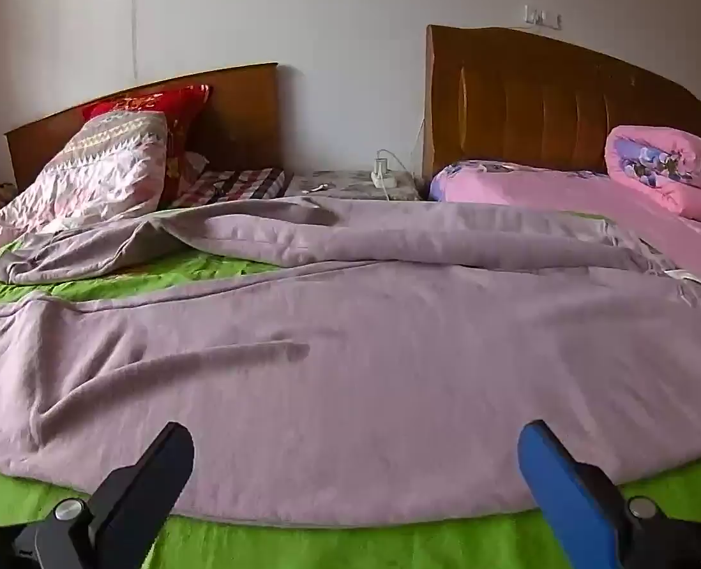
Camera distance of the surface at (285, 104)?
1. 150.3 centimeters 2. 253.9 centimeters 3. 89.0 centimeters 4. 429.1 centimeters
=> 1.
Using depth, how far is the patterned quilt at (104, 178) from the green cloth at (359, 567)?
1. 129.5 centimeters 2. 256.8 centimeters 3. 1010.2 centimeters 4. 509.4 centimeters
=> 1.
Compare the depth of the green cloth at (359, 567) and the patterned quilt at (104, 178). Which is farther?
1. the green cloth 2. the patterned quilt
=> 2.
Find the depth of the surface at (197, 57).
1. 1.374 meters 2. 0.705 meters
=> 1.
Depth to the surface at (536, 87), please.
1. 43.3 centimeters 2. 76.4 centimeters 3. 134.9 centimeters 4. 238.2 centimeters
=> 3.
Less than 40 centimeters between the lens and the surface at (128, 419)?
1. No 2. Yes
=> 2.
